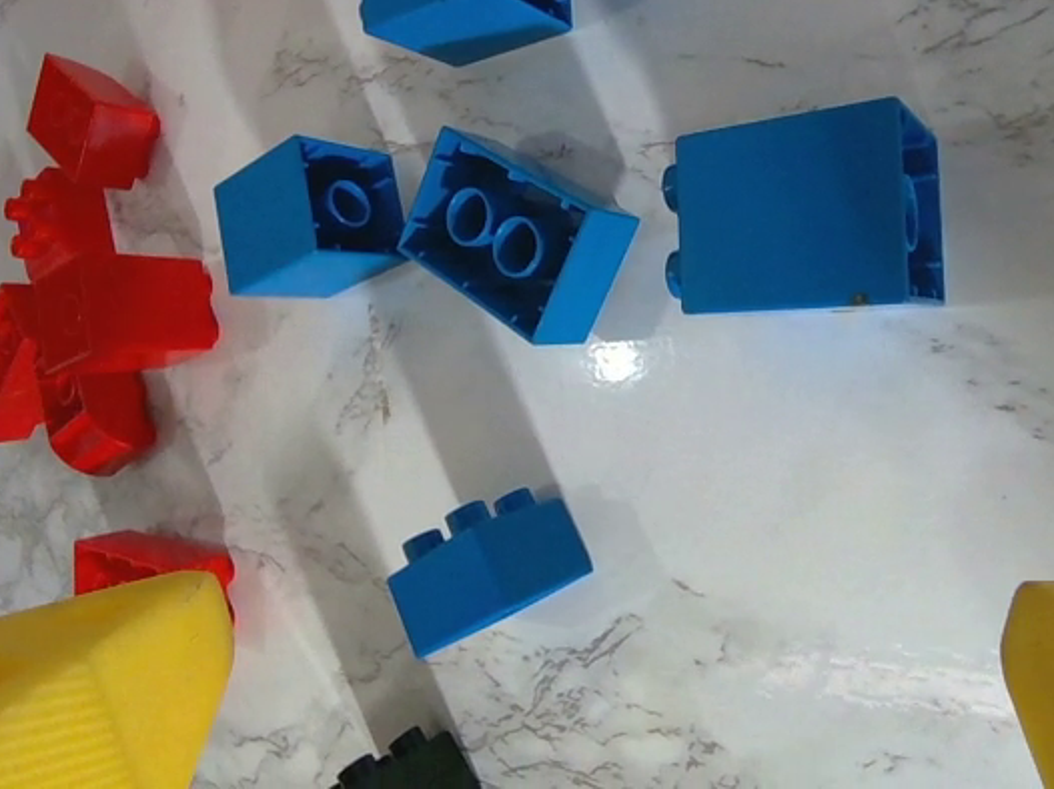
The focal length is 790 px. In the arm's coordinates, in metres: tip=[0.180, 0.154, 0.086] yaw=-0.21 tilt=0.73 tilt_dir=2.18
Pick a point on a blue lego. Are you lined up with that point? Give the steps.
Blue lego: pixel (810, 209)
Going straight down, the gripper lands at: (827, 511)
Gap right in the image ≈ 0.010 m (measured in the arm's xy plane; from this camera angle, the point appears left of the landing spot)
Gap up in the image ≈ 0.054 m
Image right, in the arm's axes = (cos(yaw), sin(yaw)) = (cos(-0.21), sin(-0.21)) = (0.978, -0.208)
Image up, in the arm's axes = (-sin(yaw), cos(yaw)) = (0.208, 0.978)
Move = gap right × image right + gap up × image up = 0.010 × (0.978, -0.208) + 0.054 × (0.208, 0.978) = (0.021, 0.051) m
Goal = tip + move = (0.180, 0.154) + (0.021, 0.051) = (0.201, 0.205) m
Length of the move = √(0.021² + 0.051²) = 0.055 m
Lined up (within 0.02 m)? 0.055 ≥ 0.02, so no
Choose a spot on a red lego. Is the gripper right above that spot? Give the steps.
Red lego: pixel (89, 123)
Going straight down, the gripper lands at: (827, 511)
Gap right in the image ≈ -0.248 m
Gap up in the image ≈ 0.110 m
Image right, in the arm's axes = (cos(yaw), sin(yaw)) = (cos(-0.21), sin(-0.21)) = (0.978, -0.208)
Image up, in the arm's axes = (-sin(yaw), cos(yaw)) = (0.208, 0.978)
Move = gap right × image right + gap up × image up = -0.248 × (0.978, -0.208) + 0.110 × (0.208, 0.978) = (-0.220, 0.159) m
Goal = tip + move = (0.180, 0.154) + (-0.220, 0.159) = (-0.040, 0.313) m
Length of the move = √((-0.220)² + 0.159²) = 0.271 m
Lined up (within 0.02 m)? 0.271 ≥ 0.02, so no
